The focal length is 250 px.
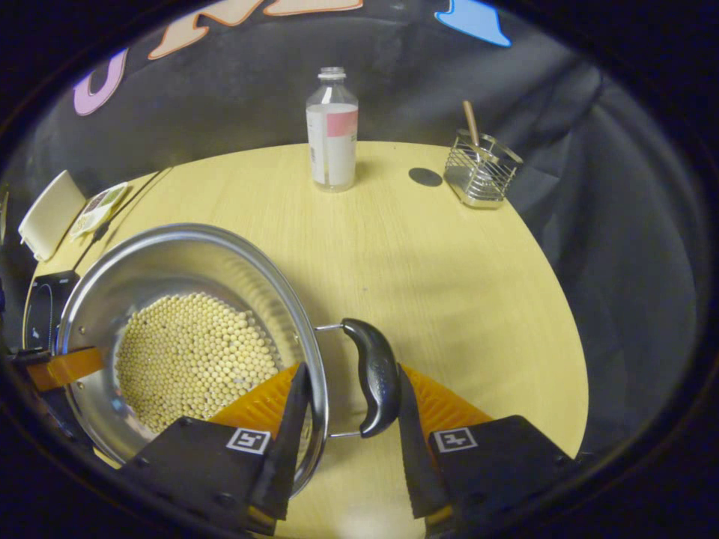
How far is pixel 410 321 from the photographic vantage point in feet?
0.703

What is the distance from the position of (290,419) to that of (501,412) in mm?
202

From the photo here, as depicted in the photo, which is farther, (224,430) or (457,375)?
(457,375)

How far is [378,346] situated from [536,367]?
20.4 centimetres

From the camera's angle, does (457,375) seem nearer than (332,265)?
Yes

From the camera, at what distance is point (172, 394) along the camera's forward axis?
0.459ft

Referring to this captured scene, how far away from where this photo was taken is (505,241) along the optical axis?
28.9 centimetres

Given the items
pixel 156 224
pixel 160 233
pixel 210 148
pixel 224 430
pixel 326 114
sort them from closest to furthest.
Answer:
pixel 224 430, pixel 160 233, pixel 326 114, pixel 156 224, pixel 210 148

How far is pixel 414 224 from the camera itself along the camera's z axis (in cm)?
28.9

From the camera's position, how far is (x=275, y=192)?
30.9 centimetres

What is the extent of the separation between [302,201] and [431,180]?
0.209 meters

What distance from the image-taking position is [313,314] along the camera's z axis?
0.699ft

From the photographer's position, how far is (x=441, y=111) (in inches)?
14.35

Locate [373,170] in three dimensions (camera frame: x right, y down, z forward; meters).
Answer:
(0.024, -0.182, 0.358)

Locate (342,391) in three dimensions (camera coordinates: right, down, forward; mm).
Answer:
(-13, 113, 172)

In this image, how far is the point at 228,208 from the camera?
0.941ft

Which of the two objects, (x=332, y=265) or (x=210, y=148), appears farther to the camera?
(x=210, y=148)

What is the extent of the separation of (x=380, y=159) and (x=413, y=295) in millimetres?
291

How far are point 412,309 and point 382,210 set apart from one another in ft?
0.497

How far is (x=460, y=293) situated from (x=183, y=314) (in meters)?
0.284

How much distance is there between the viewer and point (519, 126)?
0.371 meters

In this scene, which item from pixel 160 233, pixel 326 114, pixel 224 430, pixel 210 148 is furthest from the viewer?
pixel 210 148

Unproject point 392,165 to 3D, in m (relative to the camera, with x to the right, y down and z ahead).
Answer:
(0.057, -0.203, 0.374)
